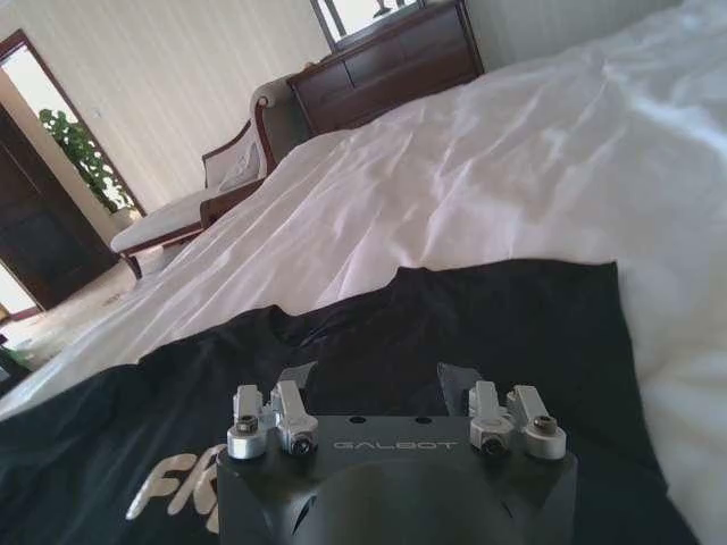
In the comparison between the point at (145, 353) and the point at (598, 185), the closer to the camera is the point at (598, 185).
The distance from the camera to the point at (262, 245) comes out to six hundred ninety millimetres.
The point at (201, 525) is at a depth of two hundred sixty-three millimetres.
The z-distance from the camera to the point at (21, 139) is four thousand one hundred twenty-two millimetres.
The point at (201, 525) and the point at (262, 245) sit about four hundred seventy-three millimetres from each other.
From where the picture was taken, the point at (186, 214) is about three thousand two hundred sixty-four millimetres away.
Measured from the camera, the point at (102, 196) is five thousand eighty-eight millimetres away.
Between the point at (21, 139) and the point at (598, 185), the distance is five thousand one hundred sixty-one millimetres.
